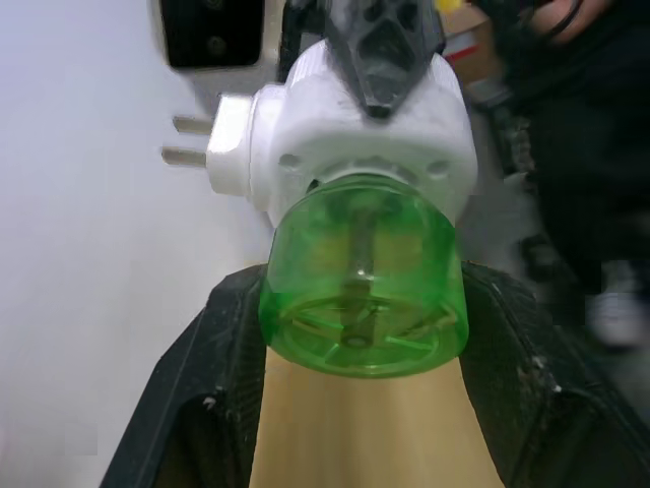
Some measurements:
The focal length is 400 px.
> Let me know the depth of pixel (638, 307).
84.7 cm.
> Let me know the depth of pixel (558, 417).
5.9 cm.
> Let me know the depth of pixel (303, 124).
8.7 cm.
